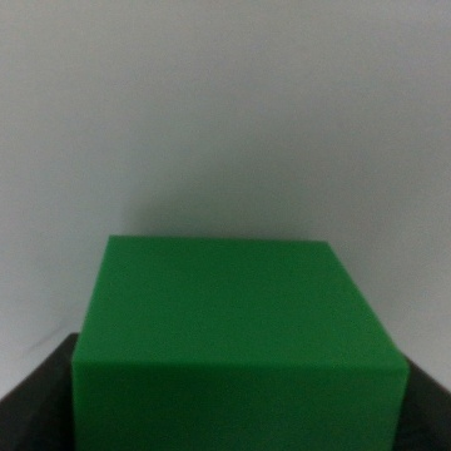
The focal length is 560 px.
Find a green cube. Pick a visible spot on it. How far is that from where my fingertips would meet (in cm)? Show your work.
Where the fingertips would meet: at (217, 380), depth ~ 11.9 cm
Green cube: at (238, 330), depth ~ 9.1 cm
Forward = object depth - fingertip depth = 9.1 - 11.9 = -2.8 cm
Right of the fingertips ~ 0.2 cm
Down from the fingertips ~ -1.6 cm
Distance = sqrt(forward**2 + right**2 + down**2) = sqrt((-2.8)**2 + 0.2**2 + (-1.6)**2) = 3.2 cm
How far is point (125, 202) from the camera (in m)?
0.128
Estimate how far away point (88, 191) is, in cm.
12.7
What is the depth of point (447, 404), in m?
0.088
